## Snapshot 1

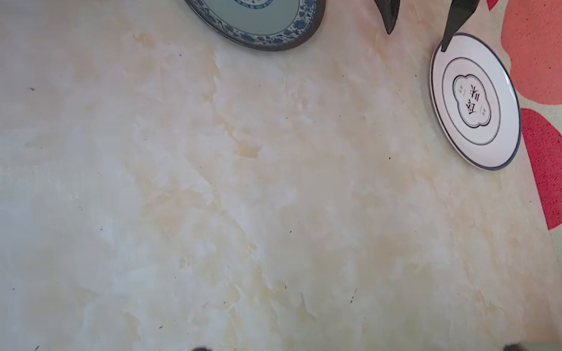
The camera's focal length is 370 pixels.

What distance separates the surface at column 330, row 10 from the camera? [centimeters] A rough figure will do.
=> 40 cm.
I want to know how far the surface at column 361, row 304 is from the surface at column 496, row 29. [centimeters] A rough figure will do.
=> 47 cm.
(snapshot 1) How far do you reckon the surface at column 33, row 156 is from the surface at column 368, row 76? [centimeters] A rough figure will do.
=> 30 cm.
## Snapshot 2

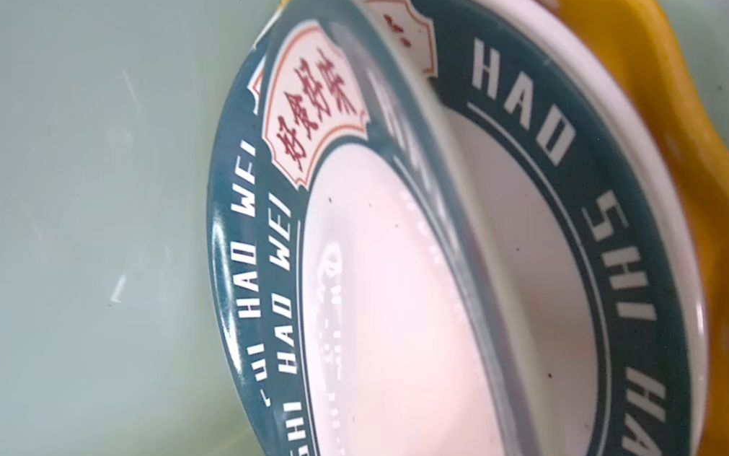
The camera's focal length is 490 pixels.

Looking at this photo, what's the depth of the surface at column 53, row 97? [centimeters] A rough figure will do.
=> 17 cm.
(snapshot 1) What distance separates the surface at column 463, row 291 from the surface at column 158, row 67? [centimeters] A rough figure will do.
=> 38 cm.
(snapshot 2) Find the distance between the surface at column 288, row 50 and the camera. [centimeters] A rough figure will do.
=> 14 cm.
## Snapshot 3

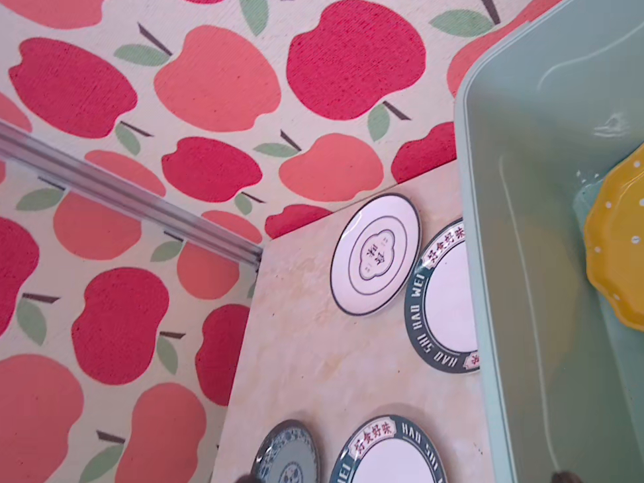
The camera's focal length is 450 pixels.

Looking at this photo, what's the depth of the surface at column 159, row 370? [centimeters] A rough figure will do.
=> 84 cm.
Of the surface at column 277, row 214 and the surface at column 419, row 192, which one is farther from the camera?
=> The surface at column 277, row 214.
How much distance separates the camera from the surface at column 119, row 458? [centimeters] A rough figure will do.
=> 77 cm.
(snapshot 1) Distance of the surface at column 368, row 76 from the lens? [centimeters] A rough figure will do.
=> 41 cm.
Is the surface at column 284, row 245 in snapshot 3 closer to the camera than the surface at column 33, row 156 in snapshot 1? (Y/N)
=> N.
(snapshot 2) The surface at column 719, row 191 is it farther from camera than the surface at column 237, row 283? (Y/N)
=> N.
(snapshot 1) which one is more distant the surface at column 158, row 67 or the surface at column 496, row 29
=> The surface at column 496, row 29.
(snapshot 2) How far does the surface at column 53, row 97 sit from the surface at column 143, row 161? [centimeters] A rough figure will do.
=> 3 cm.
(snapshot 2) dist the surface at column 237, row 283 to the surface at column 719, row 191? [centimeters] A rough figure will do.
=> 16 cm.
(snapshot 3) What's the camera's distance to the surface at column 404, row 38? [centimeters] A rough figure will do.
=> 50 cm.
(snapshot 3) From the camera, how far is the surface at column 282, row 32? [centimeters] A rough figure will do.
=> 53 cm.
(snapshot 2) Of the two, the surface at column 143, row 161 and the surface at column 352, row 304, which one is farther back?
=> The surface at column 143, row 161.
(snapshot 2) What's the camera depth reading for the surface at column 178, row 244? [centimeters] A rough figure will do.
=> 21 cm.
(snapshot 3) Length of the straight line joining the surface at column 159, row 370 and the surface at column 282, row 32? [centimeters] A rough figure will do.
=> 58 cm.
